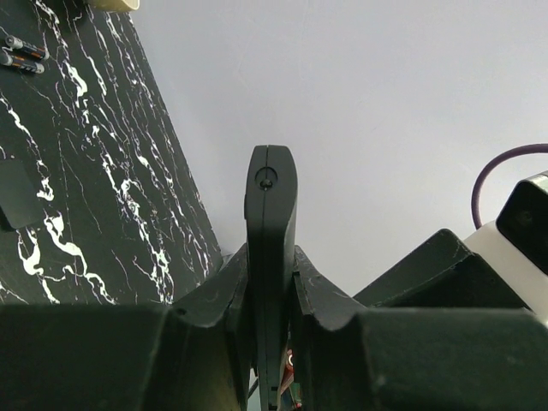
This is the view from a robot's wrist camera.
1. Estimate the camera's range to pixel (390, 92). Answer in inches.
27.3
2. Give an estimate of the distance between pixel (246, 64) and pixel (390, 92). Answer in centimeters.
30.8
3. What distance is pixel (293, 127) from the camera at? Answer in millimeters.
726
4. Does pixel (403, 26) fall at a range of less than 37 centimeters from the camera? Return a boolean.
False
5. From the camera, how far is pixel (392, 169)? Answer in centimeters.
73.9
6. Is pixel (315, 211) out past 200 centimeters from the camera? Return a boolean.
False
